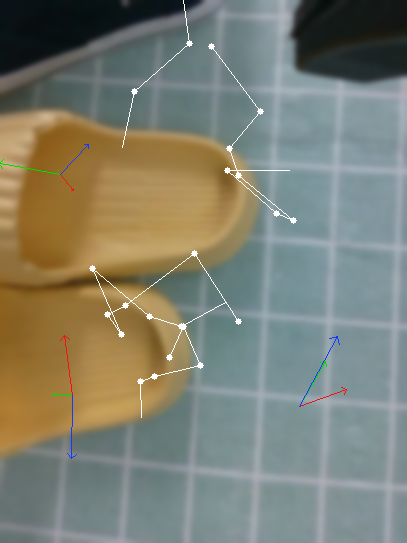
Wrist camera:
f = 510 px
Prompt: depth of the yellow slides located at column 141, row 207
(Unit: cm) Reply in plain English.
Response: Along the camera's viewing axis, the yellow slides located at column 141, row 207 are 31.0 centimetres out.

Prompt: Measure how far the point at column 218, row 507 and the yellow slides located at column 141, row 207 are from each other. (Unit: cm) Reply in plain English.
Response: The point at column 218, row 507 and the yellow slides located at column 141, row 207 are 18.9 centimetres apart.

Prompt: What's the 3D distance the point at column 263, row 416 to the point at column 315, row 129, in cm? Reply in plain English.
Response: Measured point to point, the point at column 263, row 416 and the point at column 315, row 129 are 18.2 centimetres apart.

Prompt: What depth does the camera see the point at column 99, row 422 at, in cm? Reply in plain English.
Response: Looking through the camera, the point at column 99, row 422 is about 30.1 centimetres away.

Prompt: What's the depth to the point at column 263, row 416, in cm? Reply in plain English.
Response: The depth at the point at column 263, row 416 is 32.1 centimetres.

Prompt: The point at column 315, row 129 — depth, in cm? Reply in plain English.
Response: Along the camera's viewing axis, the point at column 315, row 129 is 31.6 centimetres out.

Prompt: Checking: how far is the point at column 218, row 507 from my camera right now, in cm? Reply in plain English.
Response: The image puts the point at column 218, row 507 at a depth of 32.4 centimetres.

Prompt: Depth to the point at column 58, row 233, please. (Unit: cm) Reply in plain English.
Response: The z-distance from the camera to the point at column 58, row 233 is 31.5 centimetres.

